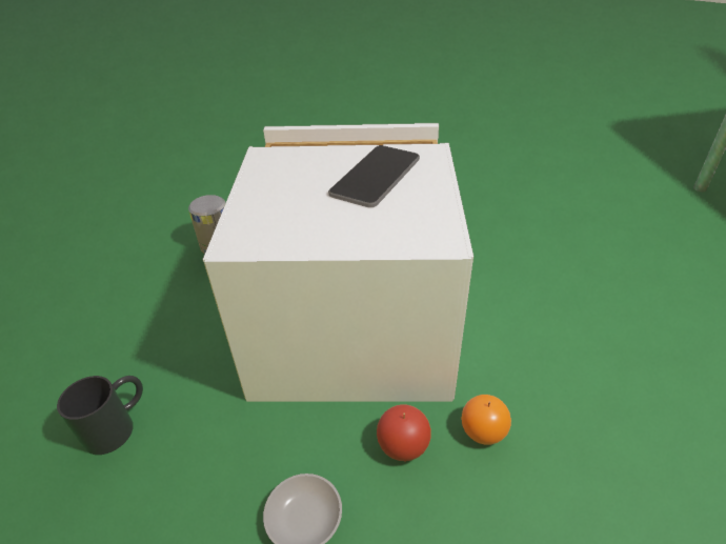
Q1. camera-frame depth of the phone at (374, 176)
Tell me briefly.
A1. The phone at (374, 176) sits about 752 mm away.

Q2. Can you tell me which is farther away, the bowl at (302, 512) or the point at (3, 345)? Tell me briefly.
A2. The point at (3, 345), by depth.

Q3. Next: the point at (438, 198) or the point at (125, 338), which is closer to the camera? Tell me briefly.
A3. That would be the point at (438, 198).

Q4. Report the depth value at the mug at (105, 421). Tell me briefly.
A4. Roughly 721 mm.

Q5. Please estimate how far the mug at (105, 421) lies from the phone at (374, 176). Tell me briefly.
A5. That's roughly 511 mm.

